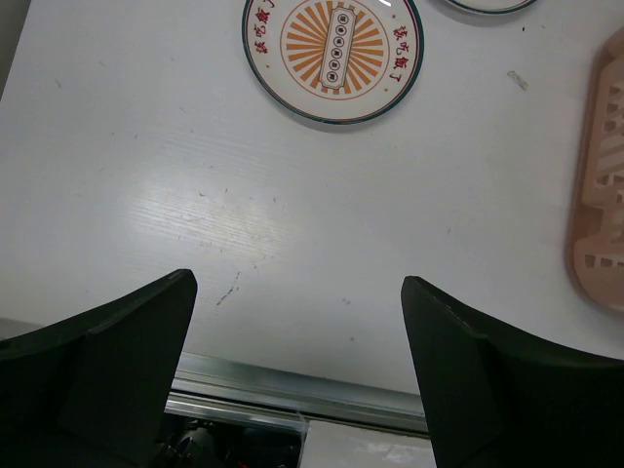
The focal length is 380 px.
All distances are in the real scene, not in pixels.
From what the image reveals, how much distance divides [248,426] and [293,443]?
50 mm

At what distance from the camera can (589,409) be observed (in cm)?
5.2

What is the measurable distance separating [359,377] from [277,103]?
0.309m

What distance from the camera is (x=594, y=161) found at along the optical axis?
43.0cm

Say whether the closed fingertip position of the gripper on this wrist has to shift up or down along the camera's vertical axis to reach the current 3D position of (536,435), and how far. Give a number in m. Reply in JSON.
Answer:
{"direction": "down", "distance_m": 0.016}

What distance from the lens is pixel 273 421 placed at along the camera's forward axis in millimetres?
388

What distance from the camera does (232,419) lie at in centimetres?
38.2

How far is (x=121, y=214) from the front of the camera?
1.280 ft

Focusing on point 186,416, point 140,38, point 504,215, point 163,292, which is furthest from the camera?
point 504,215

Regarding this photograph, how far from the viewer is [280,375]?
399mm

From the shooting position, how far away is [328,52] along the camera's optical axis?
429 millimetres

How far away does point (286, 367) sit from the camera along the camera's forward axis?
40.1 cm

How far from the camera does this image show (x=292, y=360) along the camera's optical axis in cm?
40.2

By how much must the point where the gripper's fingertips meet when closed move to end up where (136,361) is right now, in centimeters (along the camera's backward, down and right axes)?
(4.6, 1.7, -4.1)

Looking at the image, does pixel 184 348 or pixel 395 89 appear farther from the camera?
pixel 395 89

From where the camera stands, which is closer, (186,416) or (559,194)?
(186,416)

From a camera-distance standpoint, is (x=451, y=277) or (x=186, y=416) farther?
(x=451, y=277)

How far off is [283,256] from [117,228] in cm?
17.2

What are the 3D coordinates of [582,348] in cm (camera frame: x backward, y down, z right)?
(-44.3, 13.0, 31.7)

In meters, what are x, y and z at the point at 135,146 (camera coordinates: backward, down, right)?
(-0.396, -0.095, -0.184)

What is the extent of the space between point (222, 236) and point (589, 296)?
1.365 ft

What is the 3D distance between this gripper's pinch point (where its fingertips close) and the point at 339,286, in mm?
268

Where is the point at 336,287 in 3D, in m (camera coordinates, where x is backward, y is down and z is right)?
(-0.412, 0.053, 0.027)

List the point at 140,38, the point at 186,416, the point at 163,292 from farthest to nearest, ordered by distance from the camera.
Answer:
the point at 140,38 > the point at 186,416 > the point at 163,292

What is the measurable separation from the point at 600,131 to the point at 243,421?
1.650 feet

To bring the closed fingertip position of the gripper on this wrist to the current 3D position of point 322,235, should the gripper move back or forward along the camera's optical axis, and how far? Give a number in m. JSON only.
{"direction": "forward", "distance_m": 0.265}

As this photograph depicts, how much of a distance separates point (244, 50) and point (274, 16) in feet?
0.184
